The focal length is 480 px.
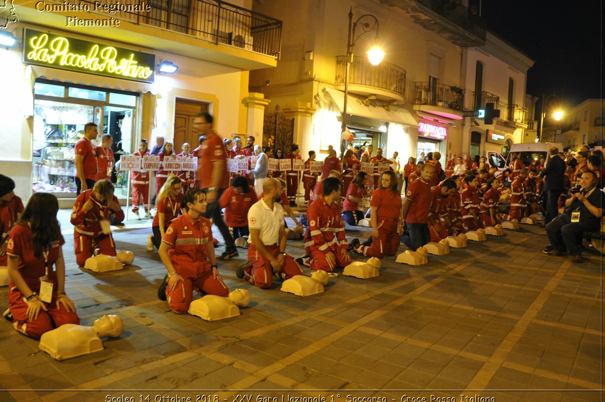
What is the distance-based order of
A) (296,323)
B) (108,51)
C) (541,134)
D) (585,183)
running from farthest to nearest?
1. (541,134)
2. (108,51)
3. (585,183)
4. (296,323)

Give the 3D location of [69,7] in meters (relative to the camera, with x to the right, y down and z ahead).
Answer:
(-5.68, -4.71, 11.72)

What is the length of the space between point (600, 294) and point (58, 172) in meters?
12.9

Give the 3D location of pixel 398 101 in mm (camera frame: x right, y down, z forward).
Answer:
(4844, -4984, 24244)

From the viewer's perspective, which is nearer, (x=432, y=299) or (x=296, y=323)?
(x=296, y=323)

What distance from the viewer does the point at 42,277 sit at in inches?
177

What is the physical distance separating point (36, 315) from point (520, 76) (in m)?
41.4

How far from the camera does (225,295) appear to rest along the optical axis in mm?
5502

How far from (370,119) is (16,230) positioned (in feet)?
66.6

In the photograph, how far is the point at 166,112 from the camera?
1485cm

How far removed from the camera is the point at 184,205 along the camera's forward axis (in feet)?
18.3

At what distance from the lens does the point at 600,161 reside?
9.37 m

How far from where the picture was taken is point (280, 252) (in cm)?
667

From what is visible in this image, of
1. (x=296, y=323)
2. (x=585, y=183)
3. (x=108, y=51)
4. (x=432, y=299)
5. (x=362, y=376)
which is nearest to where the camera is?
(x=362, y=376)

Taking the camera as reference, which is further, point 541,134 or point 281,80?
point 541,134

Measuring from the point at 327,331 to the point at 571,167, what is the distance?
50.1ft

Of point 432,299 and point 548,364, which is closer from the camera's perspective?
point 548,364

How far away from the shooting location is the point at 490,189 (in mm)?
13252

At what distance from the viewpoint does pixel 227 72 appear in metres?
16.5

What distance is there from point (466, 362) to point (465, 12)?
94.0 feet

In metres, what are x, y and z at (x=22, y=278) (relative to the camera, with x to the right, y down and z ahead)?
(-2.50, 0.69, 4.29)

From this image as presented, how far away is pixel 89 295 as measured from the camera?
18.6 ft

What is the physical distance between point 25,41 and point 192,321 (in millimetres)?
10173
